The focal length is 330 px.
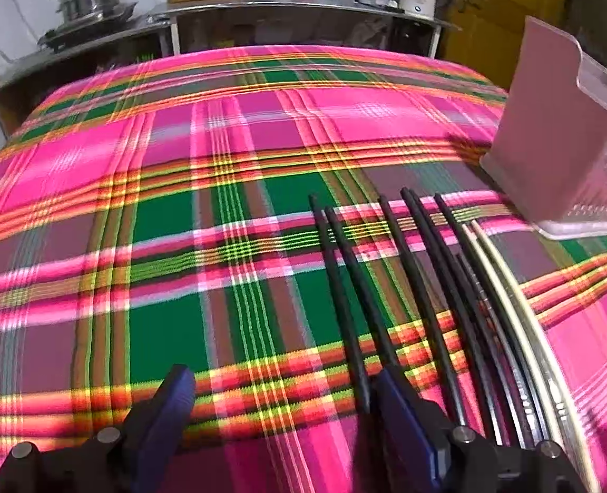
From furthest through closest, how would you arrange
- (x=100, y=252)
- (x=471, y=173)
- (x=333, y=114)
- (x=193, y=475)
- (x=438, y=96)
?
1. (x=438, y=96)
2. (x=333, y=114)
3. (x=471, y=173)
4. (x=100, y=252)
5. (x=193, y=475)

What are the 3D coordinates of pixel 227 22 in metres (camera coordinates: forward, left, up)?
(1.125, 0.304, 0.980)

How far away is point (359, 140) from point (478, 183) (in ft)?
0.315

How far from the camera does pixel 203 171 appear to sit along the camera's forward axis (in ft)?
0.649

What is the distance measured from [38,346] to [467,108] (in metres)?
0.442

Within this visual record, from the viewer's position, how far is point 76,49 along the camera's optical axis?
715 millimetres

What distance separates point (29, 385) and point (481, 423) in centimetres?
20.3

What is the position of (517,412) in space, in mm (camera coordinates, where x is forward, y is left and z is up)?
(108, -98, -70)

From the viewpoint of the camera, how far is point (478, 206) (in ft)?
0.647

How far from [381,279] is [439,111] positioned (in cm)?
24.3

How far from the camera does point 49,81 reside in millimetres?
852

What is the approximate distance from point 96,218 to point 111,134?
114 millimetres

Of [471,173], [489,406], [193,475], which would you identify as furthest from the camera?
[471,173]

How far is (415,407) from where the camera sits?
8.1 centimetres

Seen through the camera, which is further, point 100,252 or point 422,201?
point 422,201

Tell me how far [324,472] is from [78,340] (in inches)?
4.72

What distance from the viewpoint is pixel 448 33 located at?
111.8 centimetres

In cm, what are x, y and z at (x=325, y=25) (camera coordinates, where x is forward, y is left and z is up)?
(126.2, -11.7, 104.9)

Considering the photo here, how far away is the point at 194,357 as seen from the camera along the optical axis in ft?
0.393

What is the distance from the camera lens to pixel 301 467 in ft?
0.312

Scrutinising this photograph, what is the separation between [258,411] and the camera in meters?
0.108

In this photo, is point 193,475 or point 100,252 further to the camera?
point 100,252
